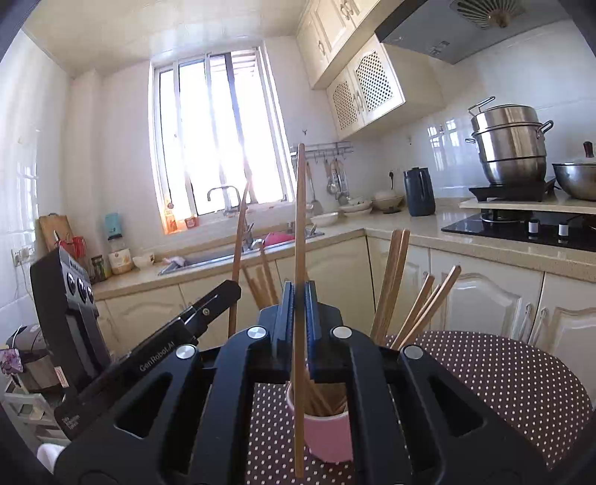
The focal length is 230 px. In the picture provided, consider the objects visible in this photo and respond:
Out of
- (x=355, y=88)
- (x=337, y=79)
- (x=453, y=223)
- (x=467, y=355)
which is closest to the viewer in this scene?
(x=467, y=355)

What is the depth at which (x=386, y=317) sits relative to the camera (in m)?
0.134

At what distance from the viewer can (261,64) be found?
1.484 meters

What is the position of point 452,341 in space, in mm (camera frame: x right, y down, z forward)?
(266, 194, 299)

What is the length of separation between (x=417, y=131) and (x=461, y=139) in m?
0.347

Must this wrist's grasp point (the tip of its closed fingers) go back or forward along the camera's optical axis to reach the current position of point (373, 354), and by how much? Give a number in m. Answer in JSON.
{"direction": "back", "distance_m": 0.065}

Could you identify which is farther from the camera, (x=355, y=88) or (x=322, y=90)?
(x=322, y=90)

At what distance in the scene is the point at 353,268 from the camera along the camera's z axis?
1041mm

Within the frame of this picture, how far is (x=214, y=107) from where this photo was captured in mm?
1450

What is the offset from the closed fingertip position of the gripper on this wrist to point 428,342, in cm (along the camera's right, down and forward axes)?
(22.7, 16.2, 19.2)

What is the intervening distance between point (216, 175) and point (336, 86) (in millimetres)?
1057

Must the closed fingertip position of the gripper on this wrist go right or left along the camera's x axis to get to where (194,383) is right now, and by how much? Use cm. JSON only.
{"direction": "left", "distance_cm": 3.3}

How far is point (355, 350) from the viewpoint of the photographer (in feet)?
0.217

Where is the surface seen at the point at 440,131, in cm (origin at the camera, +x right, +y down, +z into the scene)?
(80.6, -55.8, 104.5)

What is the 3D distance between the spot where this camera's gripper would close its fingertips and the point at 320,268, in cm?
88.4

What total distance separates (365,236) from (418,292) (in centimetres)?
37.8

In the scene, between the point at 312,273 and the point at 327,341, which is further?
the point at 312,273

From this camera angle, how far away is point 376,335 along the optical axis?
0.134 meters

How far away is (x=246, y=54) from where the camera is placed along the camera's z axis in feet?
4.824

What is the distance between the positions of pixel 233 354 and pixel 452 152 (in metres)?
1.376

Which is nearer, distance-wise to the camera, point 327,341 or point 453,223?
point 327,341

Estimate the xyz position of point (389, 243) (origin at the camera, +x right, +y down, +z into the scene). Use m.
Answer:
(0.364, 0.056, 0.876)

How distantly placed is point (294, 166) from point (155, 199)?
0.973 meters

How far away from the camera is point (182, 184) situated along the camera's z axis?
1.433 meters

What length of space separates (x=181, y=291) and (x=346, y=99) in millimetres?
1464

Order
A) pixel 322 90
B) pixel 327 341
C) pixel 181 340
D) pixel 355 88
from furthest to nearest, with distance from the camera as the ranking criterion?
1. pixel 322 90
2. pixel 355 88
3. pixel 181 340
4. pixel 327 341

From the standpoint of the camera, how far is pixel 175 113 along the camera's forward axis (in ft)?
4.498
